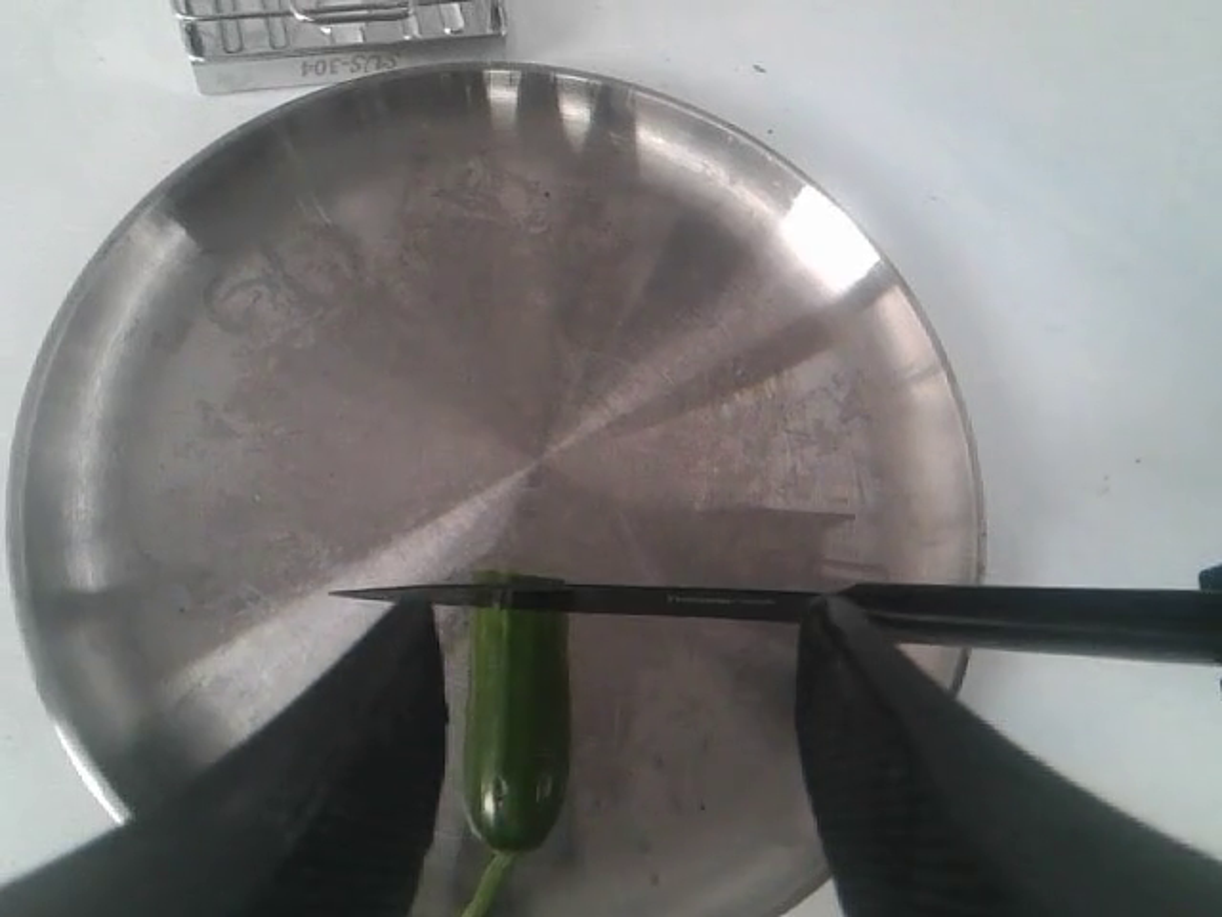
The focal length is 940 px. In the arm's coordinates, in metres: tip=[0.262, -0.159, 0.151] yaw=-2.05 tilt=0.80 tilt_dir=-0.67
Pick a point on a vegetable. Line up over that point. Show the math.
Vegetable: pixel (518, 734)
Where the gripper would land: (517, 747)
Gap right in the picture ≈ 0.000 m
Gap up in the picture ≈ 0.003 m
Picture right, in the arm's axes = (cos(yaw), sin(yaw)) = (cos(-2.05), sin(-2.05)) = (-0.461, -0.887)
Picture up, in the arm's axes = (-sin(yaw), cos(yaw)) = (0.887, -0.461)
Move = gap right × picture right + gap up × picture up = 0.000 × (-0.461, -0.887) + 0.003 × (0.887, -0.461) = (0.003, -0.001) m
Goal = tip + move = (0.262, -0.159) + (0.003, -0.001) = (0.265, -0.160) m
Length of the move = √(0.003² + (-0.001)²) = 0.003 m
Lined up before the move (within 0.02 m)? 0.003 < 0.02, so yes
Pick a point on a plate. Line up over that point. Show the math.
Plate: pixel (231, 268)
Where the gripper would land: (517, 747)
Gap right in the picture ≈ -0.089 m
Gap up in the picture ≈ 0.134 m
Picture right, in the arm's axes = (cos(yaw), sin(yaw)) = (cos(-2.05), sin(-2.05)) = (-0.461, -0.887)
Picture up, in the arm's axes = (-sin(yaw), cos(yaw)) = (0.887, -0.461)
Move = gap right × picture right + gap up × picture up = -0.089 × (-0.461, -0.887) + 0.134 × (0.887, -0.461) = (0.160, 0.017) m
Goal = tip + move = (0.262, -0.159) + (0.160, 0.017) = (0.422, -0.142) m
Length of the move = √(0.160² + 0.017²) = 0.161 m
Lined up before the move (within 0.02 m)? 0.161 ≥ 0.02, so no
